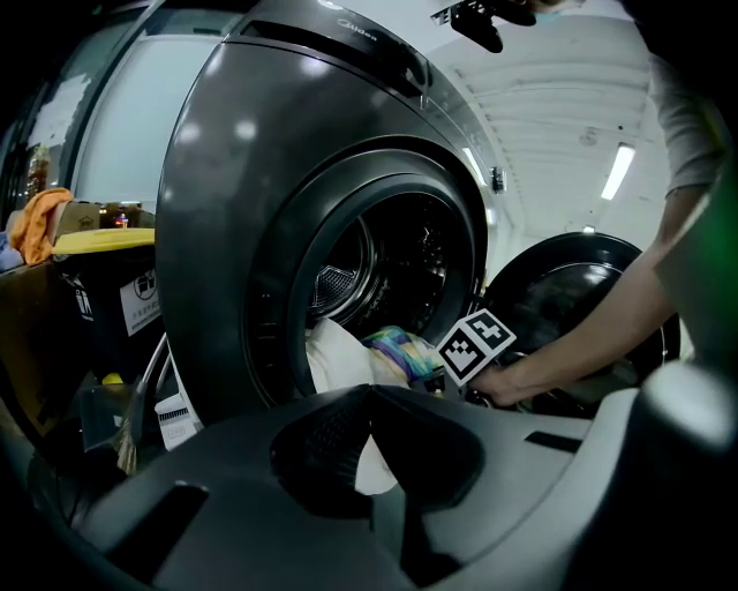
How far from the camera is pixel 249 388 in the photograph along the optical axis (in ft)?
0.445

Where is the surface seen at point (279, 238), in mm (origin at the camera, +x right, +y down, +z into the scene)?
(-64, -46, 119)

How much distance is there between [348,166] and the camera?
0.124 m

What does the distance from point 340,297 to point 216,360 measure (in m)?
0.615

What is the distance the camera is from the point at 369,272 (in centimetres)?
72.8

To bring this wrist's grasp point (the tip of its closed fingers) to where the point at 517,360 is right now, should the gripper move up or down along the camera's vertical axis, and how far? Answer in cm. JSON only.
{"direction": "down", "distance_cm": 3.0}

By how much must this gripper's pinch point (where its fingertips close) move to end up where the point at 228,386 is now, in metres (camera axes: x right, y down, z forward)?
(-0.131, 0.025, 0.014)

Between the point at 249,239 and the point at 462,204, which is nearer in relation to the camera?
the point at 249,239

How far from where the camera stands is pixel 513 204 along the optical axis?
2.798 m

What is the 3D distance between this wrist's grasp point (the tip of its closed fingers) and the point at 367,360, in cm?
11.2

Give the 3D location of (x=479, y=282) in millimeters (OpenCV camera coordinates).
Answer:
(266, -40, 367)

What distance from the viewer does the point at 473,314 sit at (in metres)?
0.219

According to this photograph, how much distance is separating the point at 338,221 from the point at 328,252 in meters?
0.029

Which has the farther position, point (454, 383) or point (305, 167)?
point (454, 383)

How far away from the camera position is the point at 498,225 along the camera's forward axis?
36.1cm

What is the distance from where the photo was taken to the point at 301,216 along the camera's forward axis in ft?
0.401

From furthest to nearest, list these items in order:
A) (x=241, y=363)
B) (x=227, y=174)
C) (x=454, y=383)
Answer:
(x=454, y=383), (x=241, y=363), (x=227, y=174)

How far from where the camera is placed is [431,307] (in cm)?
45.8

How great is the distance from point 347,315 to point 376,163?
63.8 cm

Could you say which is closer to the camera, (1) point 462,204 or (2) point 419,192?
(2) point 419,192

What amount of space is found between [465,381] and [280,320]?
22.5 cm

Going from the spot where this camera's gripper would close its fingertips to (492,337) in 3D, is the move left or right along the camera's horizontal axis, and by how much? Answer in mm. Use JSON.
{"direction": "right", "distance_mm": 151}

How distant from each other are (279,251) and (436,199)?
214 millimetres

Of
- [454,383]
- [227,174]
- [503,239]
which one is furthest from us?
[503,239]

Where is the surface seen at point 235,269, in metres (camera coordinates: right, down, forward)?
(-0.091, -0.021, 0.105)

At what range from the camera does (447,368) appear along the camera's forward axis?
21.7cm

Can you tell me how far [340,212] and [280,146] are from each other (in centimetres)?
7.0
